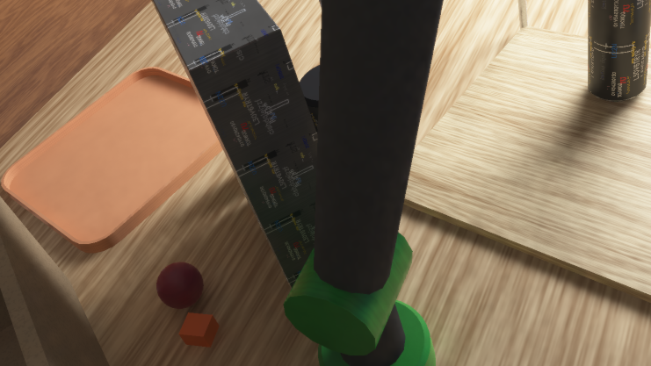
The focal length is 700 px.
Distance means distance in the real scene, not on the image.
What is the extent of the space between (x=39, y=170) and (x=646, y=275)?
2.251 ft

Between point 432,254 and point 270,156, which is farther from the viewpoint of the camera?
point 432,254

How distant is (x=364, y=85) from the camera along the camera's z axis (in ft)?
0.983

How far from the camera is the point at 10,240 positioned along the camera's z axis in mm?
539

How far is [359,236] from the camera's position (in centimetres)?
38.8

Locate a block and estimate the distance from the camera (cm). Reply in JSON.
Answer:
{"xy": [198, 329], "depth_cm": 60.2}

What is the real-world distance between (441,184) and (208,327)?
252 mm

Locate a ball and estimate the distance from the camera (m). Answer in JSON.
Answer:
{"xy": [179, 285], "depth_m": 0.618}

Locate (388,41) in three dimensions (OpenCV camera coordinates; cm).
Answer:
(2.5, -5.7, 27.9)

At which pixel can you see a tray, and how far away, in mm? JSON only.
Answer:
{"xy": [116, 160], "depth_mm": 833}

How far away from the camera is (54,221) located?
780 mm

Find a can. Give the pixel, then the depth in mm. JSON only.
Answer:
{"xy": [618, 35], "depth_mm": 623}

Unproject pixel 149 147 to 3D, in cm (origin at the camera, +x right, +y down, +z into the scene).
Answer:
(-21.2, -4.2, 83.4)

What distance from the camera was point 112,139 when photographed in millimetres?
867

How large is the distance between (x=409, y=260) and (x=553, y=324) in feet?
0.466

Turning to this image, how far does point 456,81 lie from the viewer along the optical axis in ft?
2.558

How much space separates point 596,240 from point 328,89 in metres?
0.351

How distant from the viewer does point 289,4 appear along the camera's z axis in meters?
0.998

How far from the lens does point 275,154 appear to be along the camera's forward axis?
1.492 feet
